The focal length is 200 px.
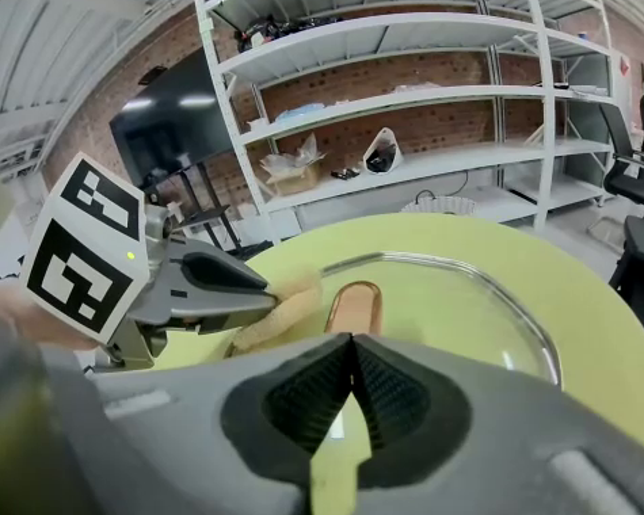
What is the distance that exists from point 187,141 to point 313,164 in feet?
3.14

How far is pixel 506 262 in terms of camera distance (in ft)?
0.64

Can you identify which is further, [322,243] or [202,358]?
[322,243]

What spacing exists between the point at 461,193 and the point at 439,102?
0.84 m

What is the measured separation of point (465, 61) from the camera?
982mm

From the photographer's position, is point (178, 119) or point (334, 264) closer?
point (334, 264)

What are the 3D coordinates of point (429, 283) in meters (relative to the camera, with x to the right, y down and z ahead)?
(0.124, 0.033, 0.220)

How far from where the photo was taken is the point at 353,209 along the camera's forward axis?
1.85m

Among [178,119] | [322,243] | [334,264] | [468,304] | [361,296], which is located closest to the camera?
[361,296]

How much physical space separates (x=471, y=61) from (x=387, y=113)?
3.047ft

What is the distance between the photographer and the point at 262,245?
221.4 centimetres

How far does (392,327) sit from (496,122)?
84.80 inches

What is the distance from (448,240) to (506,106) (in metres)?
2.12

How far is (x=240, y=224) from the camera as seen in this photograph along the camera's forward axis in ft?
6.88

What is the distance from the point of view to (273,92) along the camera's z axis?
1.35 metres

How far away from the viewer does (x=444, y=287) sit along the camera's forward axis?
0.21 metres

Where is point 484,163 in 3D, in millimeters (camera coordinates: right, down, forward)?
(998, -569, 940)

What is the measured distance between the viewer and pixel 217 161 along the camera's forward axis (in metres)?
1.73

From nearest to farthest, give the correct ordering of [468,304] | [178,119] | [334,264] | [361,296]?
[361,296]
[468,304]
[334,264]
[178,119]

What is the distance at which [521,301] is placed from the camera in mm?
150

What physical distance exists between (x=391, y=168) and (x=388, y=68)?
38.40 inches

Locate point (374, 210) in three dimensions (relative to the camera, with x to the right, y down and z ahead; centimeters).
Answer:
(48.2, -42.7, 179.0)

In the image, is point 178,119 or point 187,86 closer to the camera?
point 187,86
